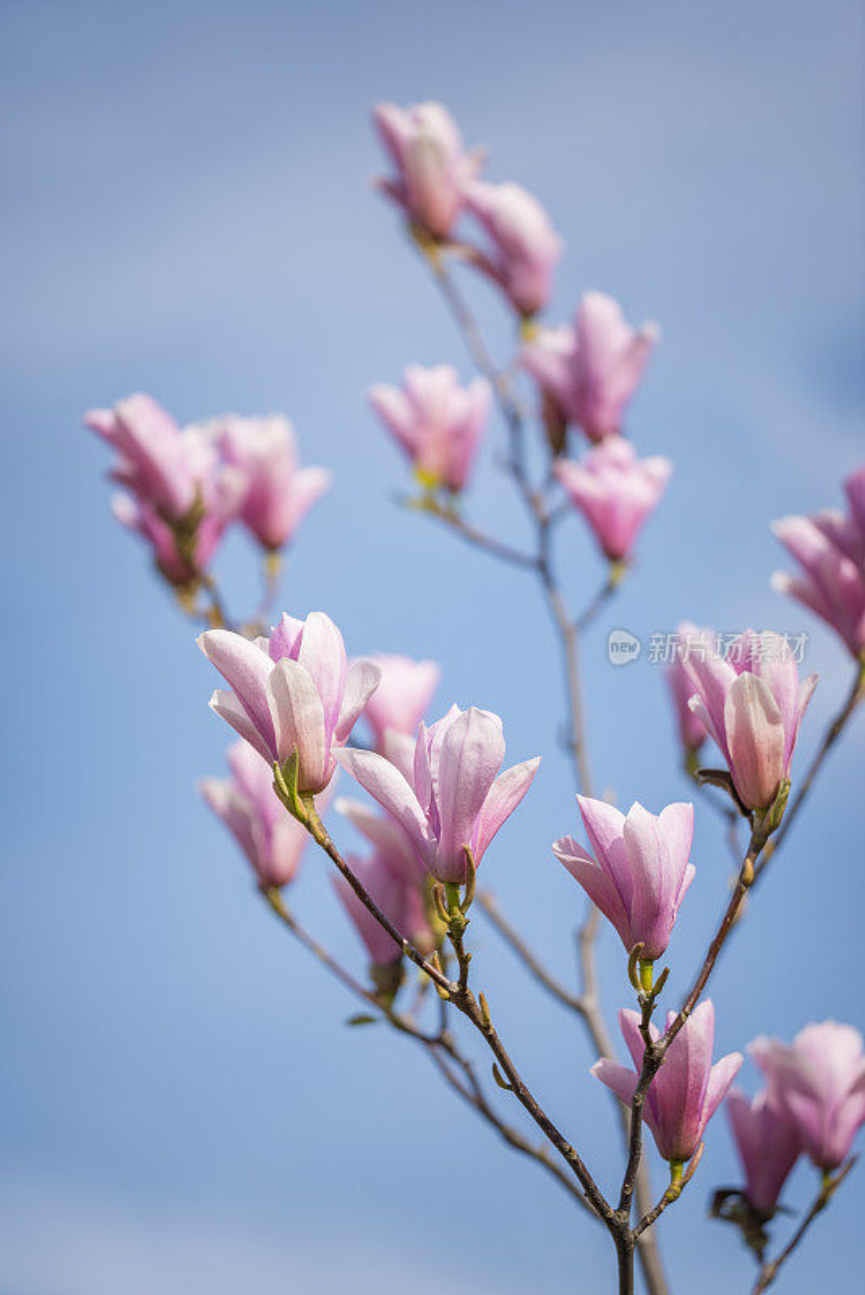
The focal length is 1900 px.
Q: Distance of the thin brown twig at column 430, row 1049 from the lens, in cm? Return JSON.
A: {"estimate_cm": 120.7}
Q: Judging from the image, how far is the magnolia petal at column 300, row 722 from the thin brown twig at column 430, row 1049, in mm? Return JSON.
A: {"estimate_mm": 386}
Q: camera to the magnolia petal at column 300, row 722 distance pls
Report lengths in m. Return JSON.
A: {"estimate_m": 0.896}
